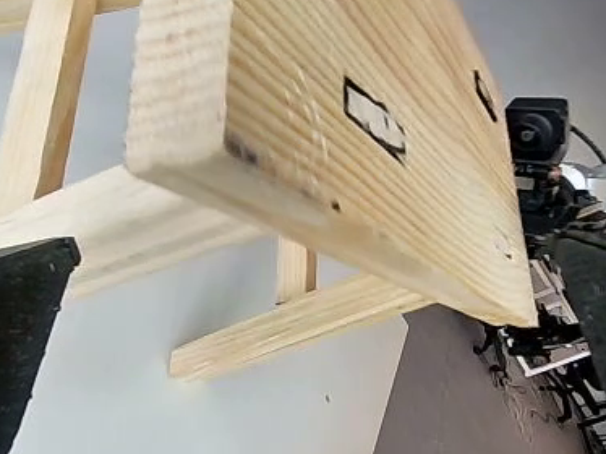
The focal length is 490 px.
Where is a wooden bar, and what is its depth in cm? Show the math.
Location: (46, 89)
Endpoints: (10, 94), (75, 109)
Size in pixels = sqrt((75 - 10)^2 + (109 - 94)^2) = 67 px
Actual size ≈ 2.2 cm
Distance from the camera = focal length * actual size / size in pixels = 490 * 2.2 / 67 = 16.1 cm
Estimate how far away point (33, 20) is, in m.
0.167
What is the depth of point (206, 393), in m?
0.359
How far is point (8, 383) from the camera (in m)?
0.078
